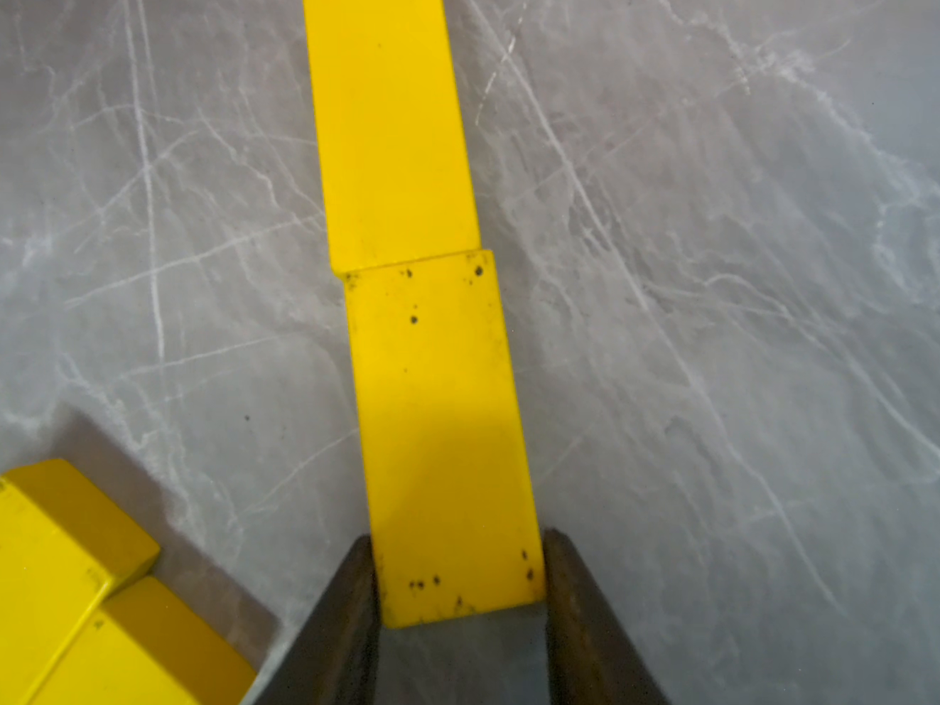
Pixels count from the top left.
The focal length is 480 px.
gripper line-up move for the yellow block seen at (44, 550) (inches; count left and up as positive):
(+3.1, +0.3)
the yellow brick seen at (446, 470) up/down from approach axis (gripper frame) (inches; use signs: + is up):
+0.8
